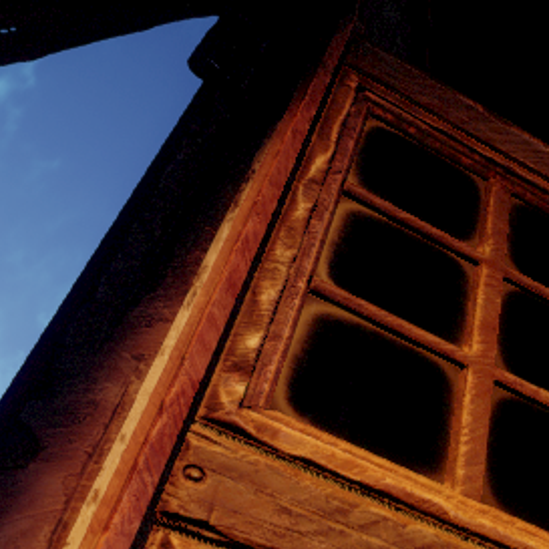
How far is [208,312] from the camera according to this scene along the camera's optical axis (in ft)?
3.78

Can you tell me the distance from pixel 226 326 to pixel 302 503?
0.33 meters

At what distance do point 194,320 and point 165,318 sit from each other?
57 mm

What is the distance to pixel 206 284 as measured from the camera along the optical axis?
3.91 ft

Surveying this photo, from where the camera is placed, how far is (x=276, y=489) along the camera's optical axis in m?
1.09

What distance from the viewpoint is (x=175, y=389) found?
1065 millimetres

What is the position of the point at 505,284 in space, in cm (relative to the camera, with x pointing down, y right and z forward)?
(3, 59, 158)

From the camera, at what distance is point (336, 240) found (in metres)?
2.15

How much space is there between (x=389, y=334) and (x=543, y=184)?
77cm

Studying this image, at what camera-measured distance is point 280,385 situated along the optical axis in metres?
1.58

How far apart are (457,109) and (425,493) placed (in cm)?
111

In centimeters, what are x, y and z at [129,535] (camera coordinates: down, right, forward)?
(37, -20, 95)

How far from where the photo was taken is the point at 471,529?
1169mm

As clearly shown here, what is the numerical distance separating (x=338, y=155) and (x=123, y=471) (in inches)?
35.1

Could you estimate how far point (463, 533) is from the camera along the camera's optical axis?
1.17m

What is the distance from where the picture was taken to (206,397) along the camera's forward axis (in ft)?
3.67

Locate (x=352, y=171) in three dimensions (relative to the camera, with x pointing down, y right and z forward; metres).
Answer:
(-0.33, 0.26, 2.04)
